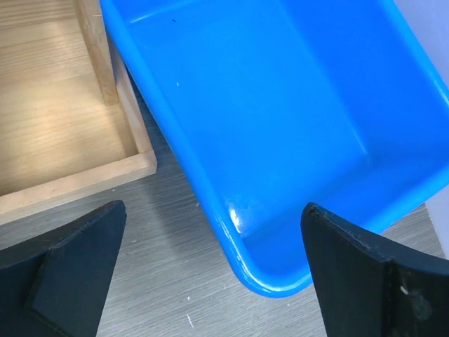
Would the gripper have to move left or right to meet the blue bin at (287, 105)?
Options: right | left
right

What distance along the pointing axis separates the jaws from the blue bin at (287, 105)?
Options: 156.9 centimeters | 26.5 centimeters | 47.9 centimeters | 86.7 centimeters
26.5 centimeters

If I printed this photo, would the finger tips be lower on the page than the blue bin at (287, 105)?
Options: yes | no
yes

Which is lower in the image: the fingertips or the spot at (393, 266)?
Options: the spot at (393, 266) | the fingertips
the spot at (393, 266)

